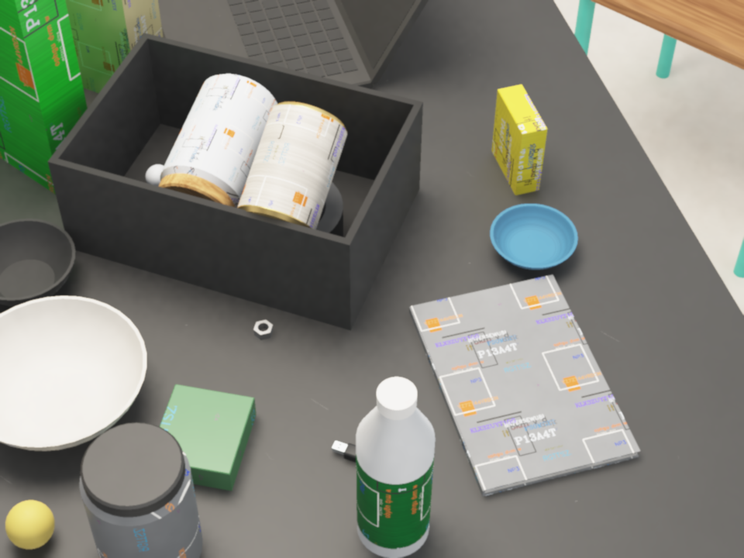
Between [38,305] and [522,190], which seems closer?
[38,305]

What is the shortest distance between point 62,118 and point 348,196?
295 millimetres

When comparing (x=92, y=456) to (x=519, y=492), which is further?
(x=519, y=492)

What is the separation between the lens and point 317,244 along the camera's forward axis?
4.015 ft

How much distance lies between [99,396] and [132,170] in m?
0.292

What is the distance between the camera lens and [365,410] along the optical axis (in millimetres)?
1239

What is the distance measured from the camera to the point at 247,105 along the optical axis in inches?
51.40

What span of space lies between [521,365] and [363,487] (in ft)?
0.804

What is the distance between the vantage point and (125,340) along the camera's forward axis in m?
1.252

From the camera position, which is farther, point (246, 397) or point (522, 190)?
point (522, 190)

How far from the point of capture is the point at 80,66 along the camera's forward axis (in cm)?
149.7

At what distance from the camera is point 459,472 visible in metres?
1.196

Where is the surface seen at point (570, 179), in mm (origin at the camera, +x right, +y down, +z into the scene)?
(206, -104, 1432)

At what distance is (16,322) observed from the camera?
1259mm

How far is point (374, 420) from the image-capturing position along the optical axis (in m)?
1.036

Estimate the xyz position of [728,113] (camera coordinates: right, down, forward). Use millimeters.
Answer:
(703, -327, 2713)

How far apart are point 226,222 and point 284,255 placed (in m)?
0.060
